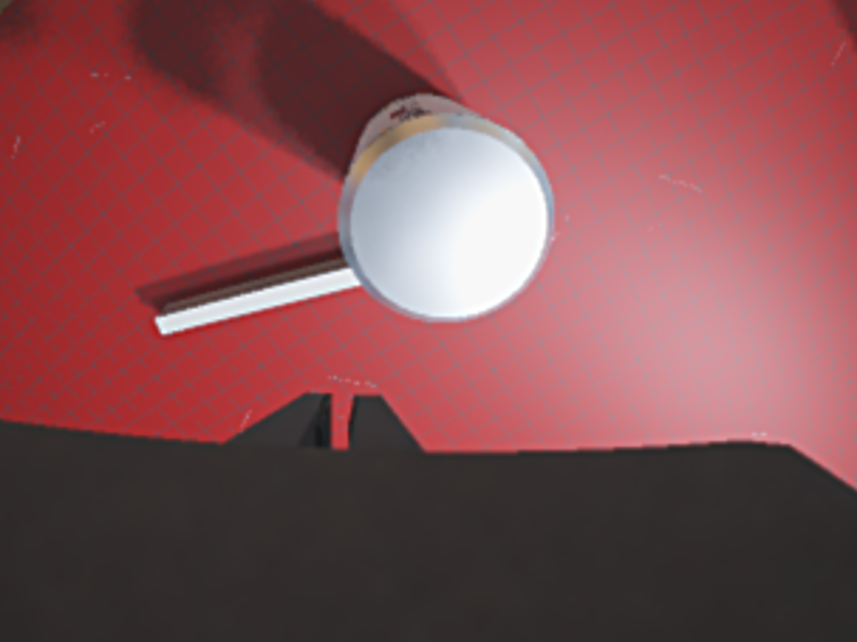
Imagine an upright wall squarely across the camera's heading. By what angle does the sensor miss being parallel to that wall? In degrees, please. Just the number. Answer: 64
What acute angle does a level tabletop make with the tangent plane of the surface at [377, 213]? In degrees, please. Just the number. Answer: 0
